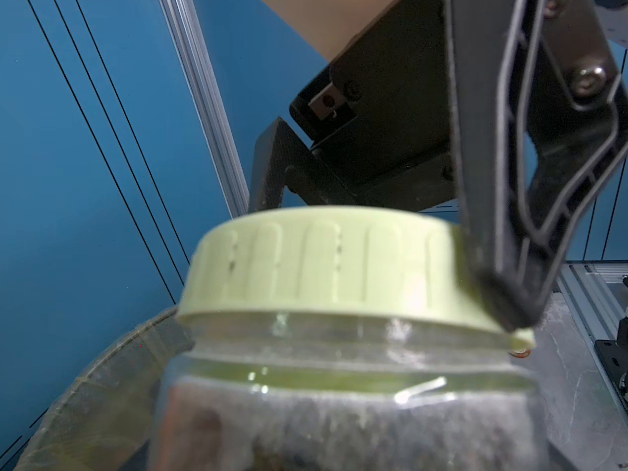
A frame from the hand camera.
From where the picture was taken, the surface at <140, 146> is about 623 millimeters away.
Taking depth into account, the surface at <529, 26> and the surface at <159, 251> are 686 millimeters apart.
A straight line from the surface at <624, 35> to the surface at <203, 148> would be 741 millimeters long.
